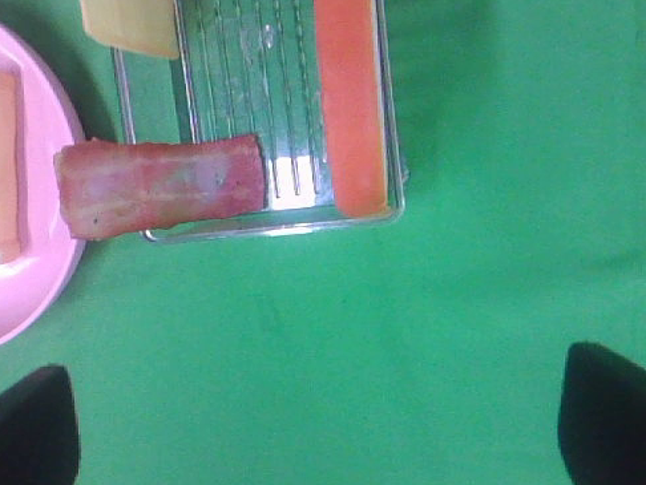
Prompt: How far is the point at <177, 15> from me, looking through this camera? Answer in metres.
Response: The camera is separated from the point at <177, 15> by 0.355 m.

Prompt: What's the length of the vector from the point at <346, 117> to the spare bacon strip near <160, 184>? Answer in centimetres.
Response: Going straight from the point at <346, 117> to the spare bacon strip near <160, 184> covers 14.7 cm.

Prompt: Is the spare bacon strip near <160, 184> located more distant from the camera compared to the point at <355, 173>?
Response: Yes

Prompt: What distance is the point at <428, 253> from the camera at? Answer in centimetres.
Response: The point at <428, 253> appears at a camera distance of 34.9 cm.

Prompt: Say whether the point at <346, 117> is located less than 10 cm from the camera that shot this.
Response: No

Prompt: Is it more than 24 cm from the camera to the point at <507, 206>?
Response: Yes

